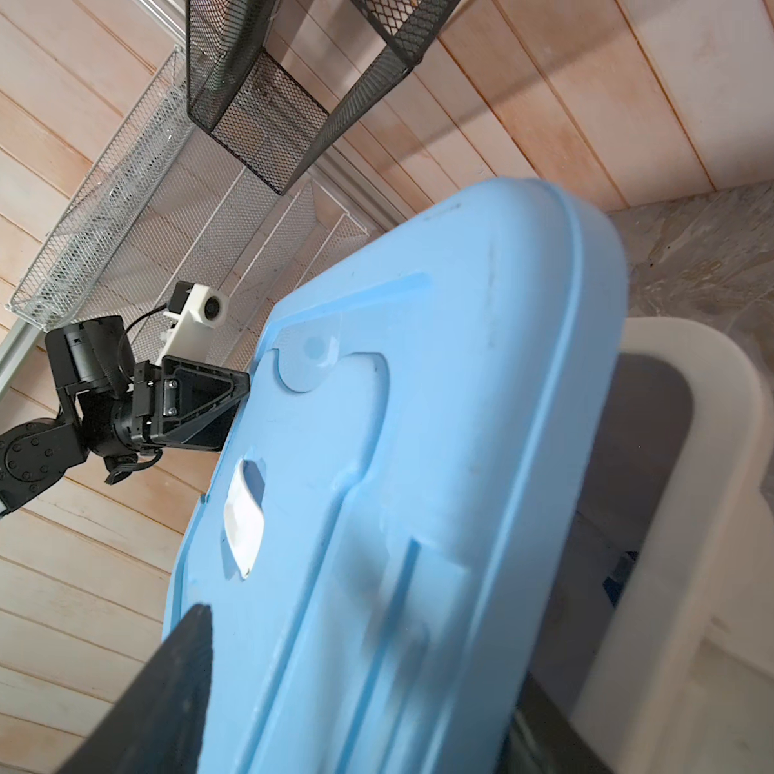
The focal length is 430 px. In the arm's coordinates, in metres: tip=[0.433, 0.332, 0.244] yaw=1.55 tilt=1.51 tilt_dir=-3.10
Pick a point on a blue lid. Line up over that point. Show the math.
Blue lid: at (409, 366)
Going straight down, the gripper lands at: (334, 630)
Error right in the image ≈ 0.043 m
Error up in the image ≈ 0.039 m
Image right, in the arm's axes = (cos(yaw), sin(yaw)) = (cos(1.55), sin(1.55)) = (0.021, 1.000)
Image up, in the arm's axes = (-sin(yaw), cos(yaw)) = (-1.000, 0.021)
Move = error right · image right + error up · image up = 0.043 · (0.021, 1.000) + 0.039 · (-1.000, 0.021) = (-0.038, 0.044) m
Target = tip + move = (0.433, 0.332) + (-0.038, 0.044) = (0.395, 0.376) m
Distance to move = √((-0.038)² + 0.044²) = 0.058 m
Lined up before moving (within 0.02 m)? 0.058 ≥ 0.02, so no
